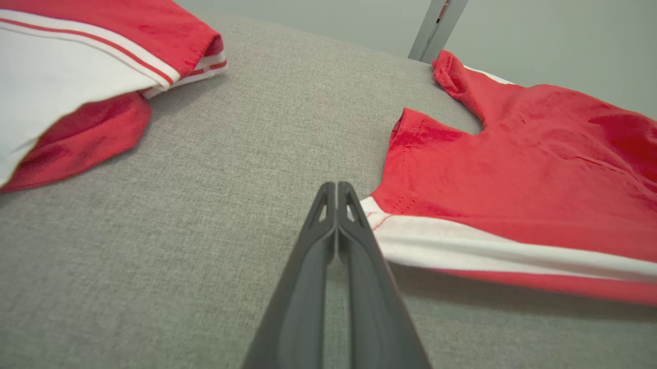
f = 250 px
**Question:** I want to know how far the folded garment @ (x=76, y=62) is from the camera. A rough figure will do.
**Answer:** 13 centimetres

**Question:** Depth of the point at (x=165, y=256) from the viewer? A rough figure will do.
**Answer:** 11 centimetres

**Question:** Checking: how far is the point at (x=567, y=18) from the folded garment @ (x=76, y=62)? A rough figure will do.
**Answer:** 87 centimetres

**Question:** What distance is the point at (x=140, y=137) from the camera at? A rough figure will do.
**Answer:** 15 centimetres

